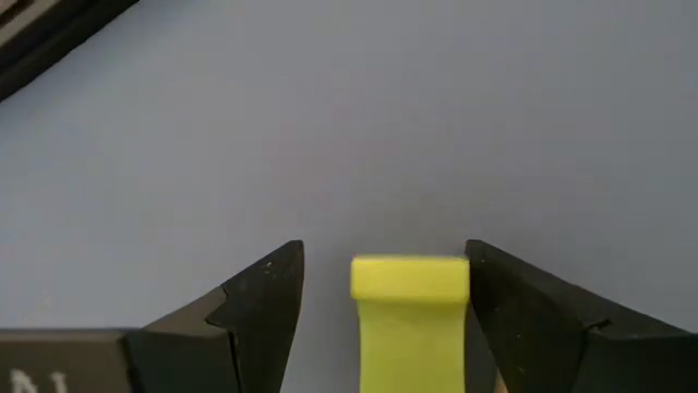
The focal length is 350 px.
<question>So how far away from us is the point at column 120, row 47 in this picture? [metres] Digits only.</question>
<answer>0.150</answer>
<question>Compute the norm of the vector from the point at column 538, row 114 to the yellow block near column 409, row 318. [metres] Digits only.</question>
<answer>0.078</answer>
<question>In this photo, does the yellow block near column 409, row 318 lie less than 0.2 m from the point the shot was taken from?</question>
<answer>yes</answer>
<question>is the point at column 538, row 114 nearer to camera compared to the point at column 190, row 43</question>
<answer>yes</answer>
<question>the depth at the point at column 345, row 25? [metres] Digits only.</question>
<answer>0.133</answer>
